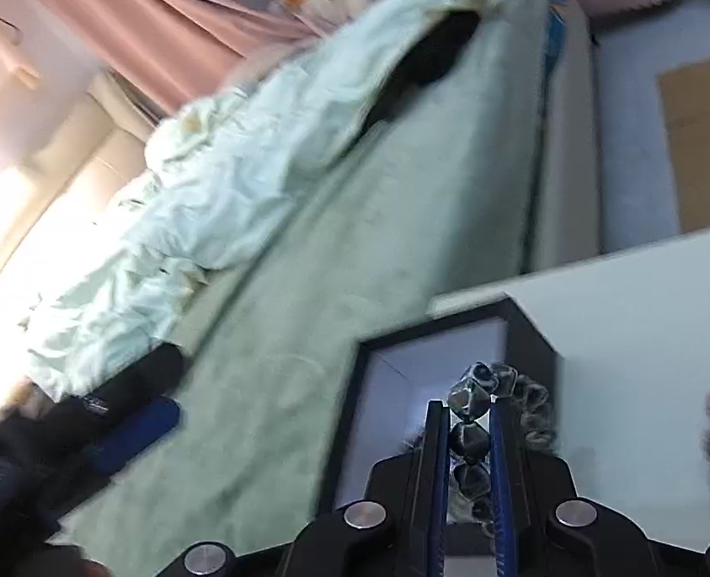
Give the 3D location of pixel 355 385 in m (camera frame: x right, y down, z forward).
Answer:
(0.000, 0.056, 0.300)

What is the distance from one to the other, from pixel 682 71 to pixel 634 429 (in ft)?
4.005

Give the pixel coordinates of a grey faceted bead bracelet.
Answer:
[506,381]

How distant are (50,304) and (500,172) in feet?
4.151

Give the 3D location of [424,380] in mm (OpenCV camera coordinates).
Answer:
(44, 59, 328)

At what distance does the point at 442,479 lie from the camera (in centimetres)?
9.1

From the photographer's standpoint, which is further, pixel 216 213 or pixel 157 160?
pixel 157 160

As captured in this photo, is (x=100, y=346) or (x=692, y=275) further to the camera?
(x=100, y=346)

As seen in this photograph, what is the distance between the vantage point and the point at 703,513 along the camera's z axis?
16.6 centimetres

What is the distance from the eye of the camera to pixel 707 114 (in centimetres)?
88.8

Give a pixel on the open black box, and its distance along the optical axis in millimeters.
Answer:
(380,411), 306 millimeters

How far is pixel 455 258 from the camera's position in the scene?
0.450 metres

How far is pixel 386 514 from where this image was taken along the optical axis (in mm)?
79

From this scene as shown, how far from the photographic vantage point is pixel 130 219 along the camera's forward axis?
129.9 cm

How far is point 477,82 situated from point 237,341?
450mm

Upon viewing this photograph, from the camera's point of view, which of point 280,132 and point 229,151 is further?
point 229,151

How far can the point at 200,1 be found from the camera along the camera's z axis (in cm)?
176.7

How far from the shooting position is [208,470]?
47.6 centimetres

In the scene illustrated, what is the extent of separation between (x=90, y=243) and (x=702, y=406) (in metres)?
1.513
